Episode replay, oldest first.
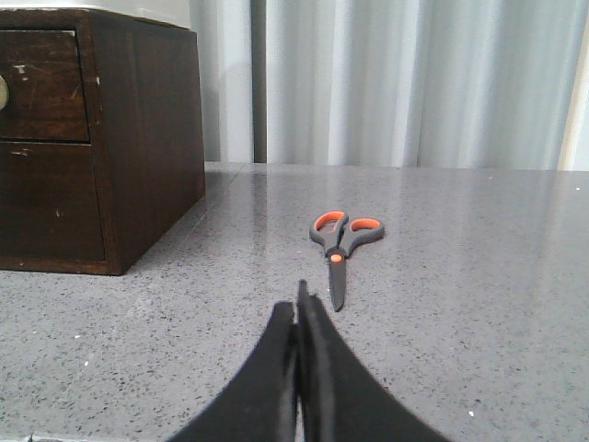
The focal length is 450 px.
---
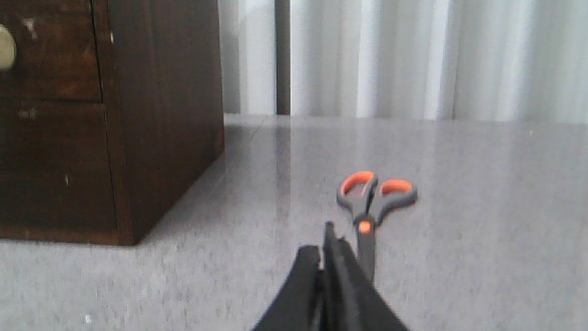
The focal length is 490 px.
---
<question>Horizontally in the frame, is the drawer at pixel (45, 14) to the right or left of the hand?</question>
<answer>Left</answer>
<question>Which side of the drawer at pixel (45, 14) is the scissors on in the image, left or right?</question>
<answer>Right</answer>
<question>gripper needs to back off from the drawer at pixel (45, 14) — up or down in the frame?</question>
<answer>Down</answer>
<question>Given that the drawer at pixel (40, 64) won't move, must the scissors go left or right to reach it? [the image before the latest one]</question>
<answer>Left</answer>
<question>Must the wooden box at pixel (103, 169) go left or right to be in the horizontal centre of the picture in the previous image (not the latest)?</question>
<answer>Right</answer>
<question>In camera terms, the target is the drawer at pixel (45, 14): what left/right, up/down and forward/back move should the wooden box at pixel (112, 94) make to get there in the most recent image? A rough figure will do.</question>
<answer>Left: 0.04m, then up: 0.05m, then back: 0.02m</answer>
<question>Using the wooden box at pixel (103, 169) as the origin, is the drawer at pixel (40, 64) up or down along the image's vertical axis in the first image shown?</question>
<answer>Up</answer>
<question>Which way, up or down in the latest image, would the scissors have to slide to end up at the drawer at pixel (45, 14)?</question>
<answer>Up</answer>
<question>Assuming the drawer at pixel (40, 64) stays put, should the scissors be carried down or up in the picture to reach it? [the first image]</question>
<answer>Up</answer>
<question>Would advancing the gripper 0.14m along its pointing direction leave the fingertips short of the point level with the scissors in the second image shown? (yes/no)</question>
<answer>Yes</answer>
